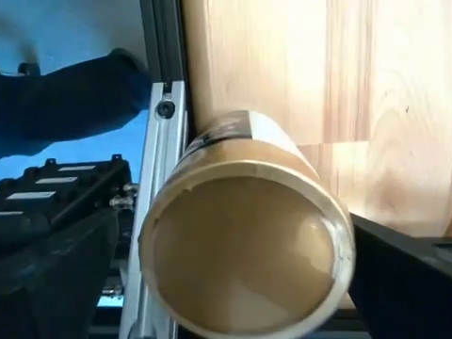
How far apart are the jaw tips and the tan cardboard-coloured round jar at pixel (245, 246)? (in centimeters) Answer in a sentence.
The straight-line distance between the gripper tips and the tan cardboard-coloured round jar at pixel (245, 246) is 3.0 centimeters.
